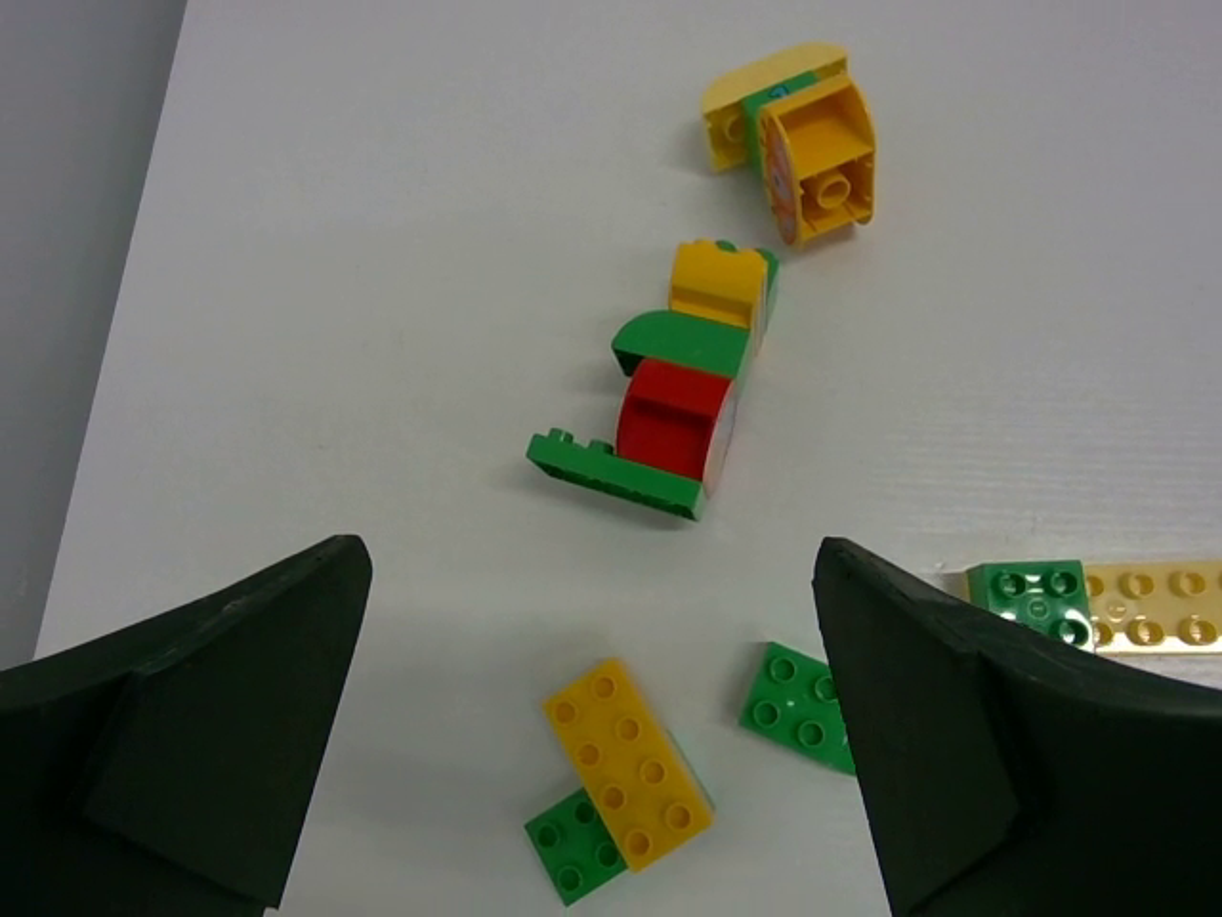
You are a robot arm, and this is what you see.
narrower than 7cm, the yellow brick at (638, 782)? Yes
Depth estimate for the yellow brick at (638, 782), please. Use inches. 9.9
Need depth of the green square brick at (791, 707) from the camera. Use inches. 10.1
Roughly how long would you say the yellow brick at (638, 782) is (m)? 0.063
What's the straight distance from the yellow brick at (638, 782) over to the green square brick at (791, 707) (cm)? 5.8
